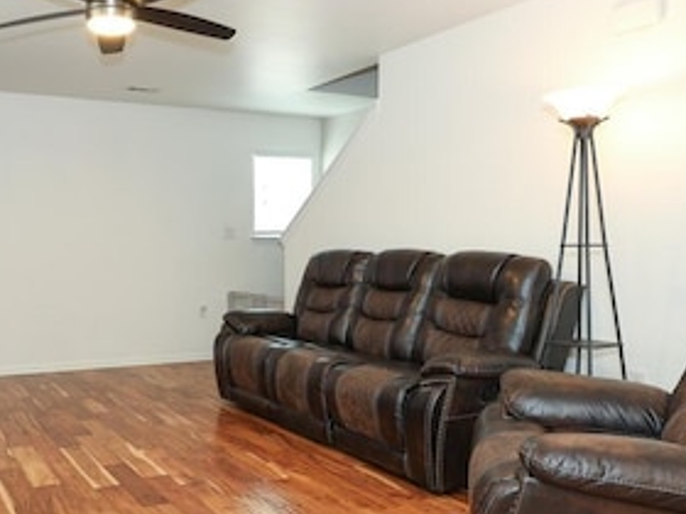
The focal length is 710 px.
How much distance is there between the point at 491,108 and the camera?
4.31 metres

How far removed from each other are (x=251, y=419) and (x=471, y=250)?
163 cm

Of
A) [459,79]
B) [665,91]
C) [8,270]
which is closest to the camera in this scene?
[665,91]

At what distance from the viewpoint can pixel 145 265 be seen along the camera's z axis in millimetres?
6346

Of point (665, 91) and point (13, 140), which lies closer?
point (665, 91)

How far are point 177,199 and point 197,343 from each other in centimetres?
139

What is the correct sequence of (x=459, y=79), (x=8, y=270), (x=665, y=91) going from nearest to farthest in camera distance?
(x=665, y=91) → (x=459, y=79) → (x=8, y=270)

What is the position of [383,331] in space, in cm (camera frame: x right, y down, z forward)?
(20, 44, 418)

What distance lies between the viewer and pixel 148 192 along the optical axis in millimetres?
6353

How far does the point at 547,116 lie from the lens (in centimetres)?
403

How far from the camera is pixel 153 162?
6.38m

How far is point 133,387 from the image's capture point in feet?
16.9

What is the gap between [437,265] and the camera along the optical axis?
4161 mm

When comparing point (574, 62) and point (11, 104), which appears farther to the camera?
point (11, 104)

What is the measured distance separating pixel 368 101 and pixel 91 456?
4.40 meters

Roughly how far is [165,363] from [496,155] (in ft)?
11.7

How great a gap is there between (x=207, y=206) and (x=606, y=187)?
3904mm

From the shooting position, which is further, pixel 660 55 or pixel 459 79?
pixel 459 79

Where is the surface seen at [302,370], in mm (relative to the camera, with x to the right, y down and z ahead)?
(-233, 609, 3754)

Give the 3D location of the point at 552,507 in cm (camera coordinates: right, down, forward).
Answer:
(45, 57, 168)

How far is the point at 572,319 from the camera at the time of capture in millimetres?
3624

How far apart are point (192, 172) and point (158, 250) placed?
82 cm

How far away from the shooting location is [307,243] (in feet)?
18.6
